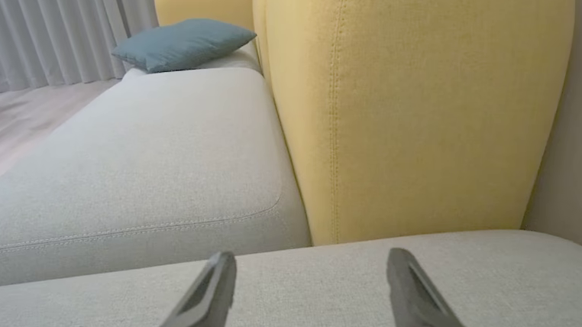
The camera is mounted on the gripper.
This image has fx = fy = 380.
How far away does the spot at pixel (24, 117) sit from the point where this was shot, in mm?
2559 mm
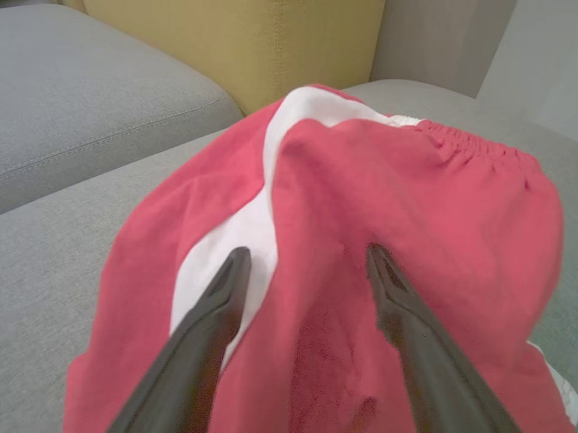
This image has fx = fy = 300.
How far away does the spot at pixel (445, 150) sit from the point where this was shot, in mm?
149 mm
